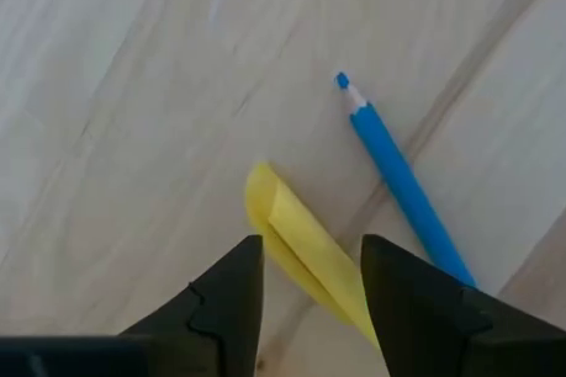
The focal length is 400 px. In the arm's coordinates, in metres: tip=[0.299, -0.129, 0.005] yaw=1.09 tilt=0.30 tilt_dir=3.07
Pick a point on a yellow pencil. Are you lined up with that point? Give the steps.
Yellow pencil: pixel (306, 260)
Spot straight below the gripper: (317, 248)
Gap right in the image ≈ -0.003 m
Gap up in the image ≈ -0.004 m
Image right, in the arm's axes = (cos(yaw), sin(yaw)) = (cos(1.09), sin(1.09)) = (0.462, 0.887)
Image up, in the arm's axes = (-sin(yaw), cos(yaw)) = (-0.887, 0.462)
Move = gap right × image right + gap up × image up = -0.003 × (0.462, 0.887) + (-0.004) × (-0.887, 0.462) = (0.002, -0.005) m
Target = tip + move = (0.299, -0.129) + (0.002, -0.005) = (0.301, -0.134) m
Distance to move = √(0.002² + (-0.005)²) = 0.005 m
Lined up (within 0.02 m)? 0.005 < 0.02, so yes
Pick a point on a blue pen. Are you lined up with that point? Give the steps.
Blue pen: pixel (406, 182)
Spot straight below the gripper: (317, 248)
Gap right in the image ≈ 0.026 m
Gap up in the image ≈ 0.020 m
Image right, in the arm's axes = (cos(yaw), sin(yaw)) = (cos(1.09), sin(1.09)) = (0.462, 0.887)
Image up, in the arm's axes = (-sin(yaw), cos(yaw)) = (-0.887, 0.462)
Move = gap right × image right + gap up × image up = 0.026 × (0.462, 0.887) + 0.020 × (-0.887, 0.462) = (-0.006, 0.032) m
Target = tip + move = (0.299, -0.129) + (-0.006, 0.032) = (0.293, -0.097) m
Distance to move = √((-0.006)² + 0.032²) = 0.033 m
Lined up (within 0.02 m)? 0.033 ≥ 0.02, so no
